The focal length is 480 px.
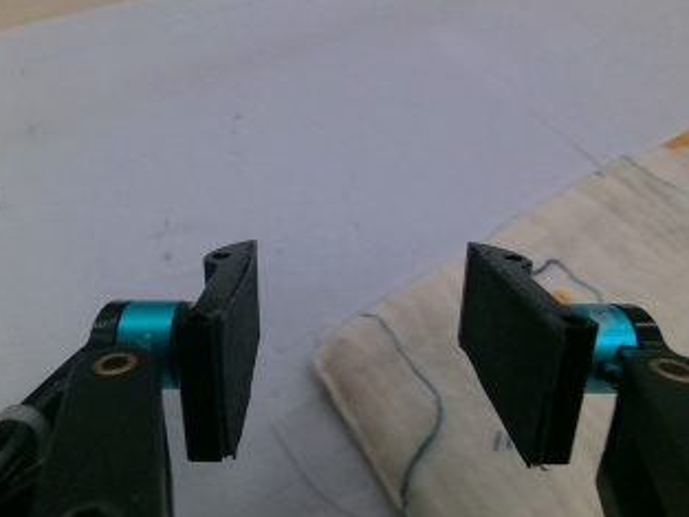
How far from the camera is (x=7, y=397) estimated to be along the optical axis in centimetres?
11.2

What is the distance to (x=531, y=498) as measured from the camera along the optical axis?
116 millimetres

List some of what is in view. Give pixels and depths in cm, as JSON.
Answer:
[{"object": "cloth", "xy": [641, 234], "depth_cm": 16.5}]

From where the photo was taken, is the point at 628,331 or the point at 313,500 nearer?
the point at 628,331

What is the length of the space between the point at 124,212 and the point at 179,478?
0.081 meters

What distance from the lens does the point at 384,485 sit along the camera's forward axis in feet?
0.370

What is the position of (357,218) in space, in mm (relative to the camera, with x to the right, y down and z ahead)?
(4, -13, 154)

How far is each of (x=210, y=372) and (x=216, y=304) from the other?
0.034 feet

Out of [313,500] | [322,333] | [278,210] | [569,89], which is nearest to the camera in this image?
[313,500]

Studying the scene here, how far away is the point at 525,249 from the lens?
155mm

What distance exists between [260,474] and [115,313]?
0.057m

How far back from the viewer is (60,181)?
0.487 feet

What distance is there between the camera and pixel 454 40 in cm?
21.4

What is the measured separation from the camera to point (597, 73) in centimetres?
21.2

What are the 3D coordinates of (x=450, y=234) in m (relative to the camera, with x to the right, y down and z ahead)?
(0.033, -0.008, 0.155)

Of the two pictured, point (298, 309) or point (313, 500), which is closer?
point (313, 500)

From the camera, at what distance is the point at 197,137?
165 millimetres

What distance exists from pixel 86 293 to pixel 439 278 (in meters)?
0.102
